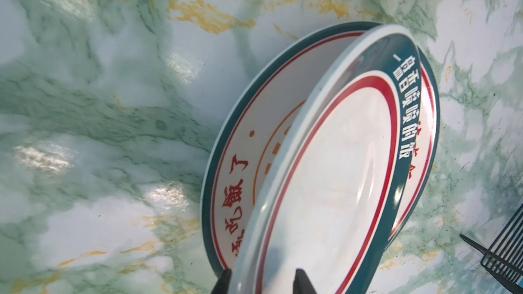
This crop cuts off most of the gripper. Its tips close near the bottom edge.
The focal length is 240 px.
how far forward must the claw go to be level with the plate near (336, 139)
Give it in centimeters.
5.3 centimeters.

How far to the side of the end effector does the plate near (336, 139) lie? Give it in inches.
Right 1.6 inches.

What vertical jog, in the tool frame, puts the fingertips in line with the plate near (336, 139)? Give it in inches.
Up 1.4 inches.

